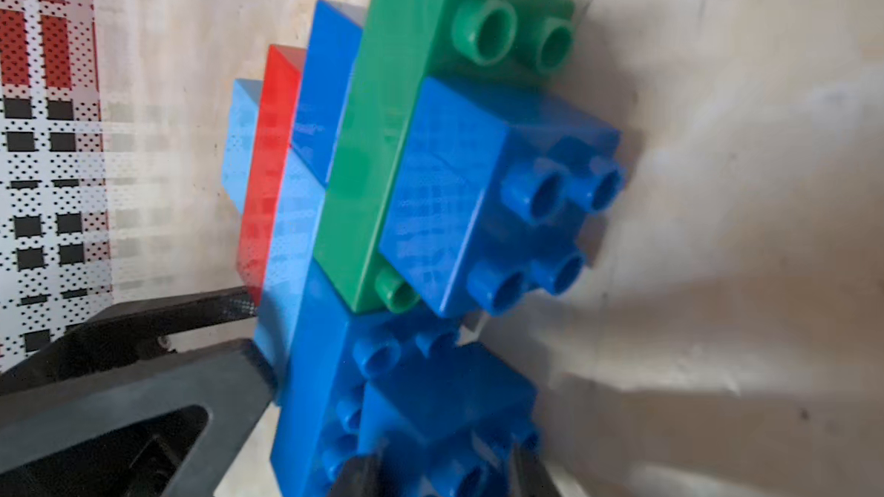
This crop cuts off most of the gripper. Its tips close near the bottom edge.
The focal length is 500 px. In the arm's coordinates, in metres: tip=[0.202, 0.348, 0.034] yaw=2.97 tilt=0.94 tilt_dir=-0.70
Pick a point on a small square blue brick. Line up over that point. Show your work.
Small square blue brick: pixel (440, 407)
Going straight down, the gripper lands at: (439, 494)
Offset right in the image: about 0.002 m
Offset up in the image: about 0.017 m
Image right, in the arm's axes = (cos(yaw), sin(yaw)) = (cos(2.97), sin(2.97)) = (-0.985, 0.171)
Image up, in the arm's axes = (-sin(yaw), cos(yaw)) = (-0.171, -0.985)
Move = offset right * image right + offset up * image up = 0.002 * (-0.985, 0.171) + 0.017 * (-0.171, -0.985) = (-0.005, -0.016) m
Target = tip + move = (0.202, 0.348) + (-0.005, -0.016) = (0.197, 0.332) m
Length of the move = sqrt((-0.005)^2 + (-0.016)^2) = 0.017 m
Lined up to begin with (within 0.02 m)? 0.017 < 0.02, so yes
